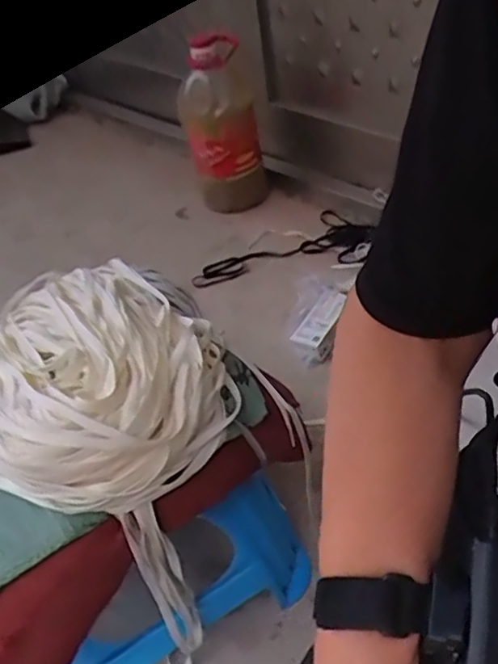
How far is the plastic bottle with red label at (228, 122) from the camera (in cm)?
134.9
